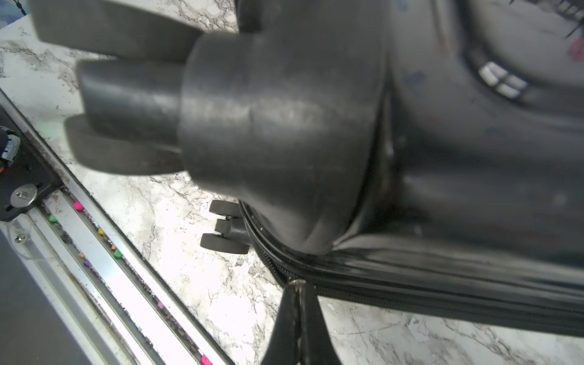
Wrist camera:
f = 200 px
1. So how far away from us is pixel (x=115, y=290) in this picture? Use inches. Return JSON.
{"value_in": 9.6}
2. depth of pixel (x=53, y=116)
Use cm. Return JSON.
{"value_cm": 31.8}
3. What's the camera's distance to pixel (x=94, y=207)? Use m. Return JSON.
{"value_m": 0.274}
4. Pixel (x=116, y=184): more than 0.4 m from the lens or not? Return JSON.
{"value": false}
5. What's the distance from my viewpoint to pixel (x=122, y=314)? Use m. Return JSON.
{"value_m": 0.235}
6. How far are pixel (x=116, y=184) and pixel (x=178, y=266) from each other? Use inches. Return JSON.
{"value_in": 5.7}
